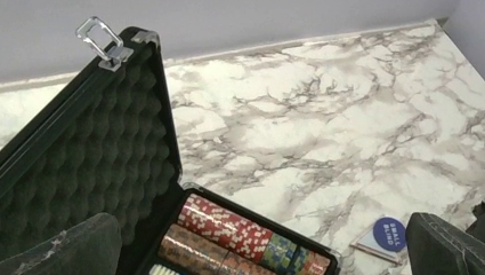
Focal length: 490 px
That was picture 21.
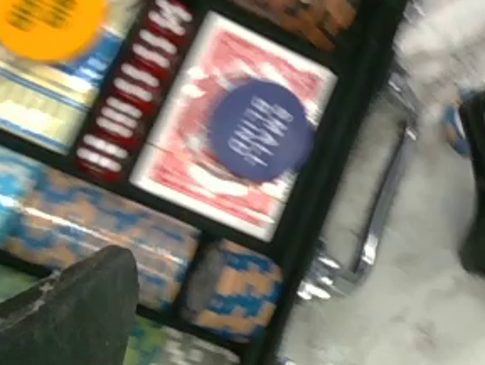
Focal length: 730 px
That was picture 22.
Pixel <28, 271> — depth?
Approximately 31.7 centimeters.

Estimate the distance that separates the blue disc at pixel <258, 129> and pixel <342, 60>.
Approximately 6.0 centimeters.

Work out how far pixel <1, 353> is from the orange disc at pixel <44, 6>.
Approximately 25.5 centimeters.

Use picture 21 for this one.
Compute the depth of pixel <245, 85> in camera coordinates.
Approximately 74.8 centimeters.

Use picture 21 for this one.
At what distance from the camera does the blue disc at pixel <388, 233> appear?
Approximately 62.6 centimeters.

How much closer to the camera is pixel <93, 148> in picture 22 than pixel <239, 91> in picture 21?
40.1 centimeters.

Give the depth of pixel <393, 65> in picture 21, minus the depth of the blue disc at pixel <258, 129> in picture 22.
49.4 centimeters.

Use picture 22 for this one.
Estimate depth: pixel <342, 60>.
Approximately 36.3 centimeters.

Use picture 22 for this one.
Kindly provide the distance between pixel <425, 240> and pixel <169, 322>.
Approximately 14.3 centimeters.

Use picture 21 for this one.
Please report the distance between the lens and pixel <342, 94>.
Approximately 77.1 centimeters.

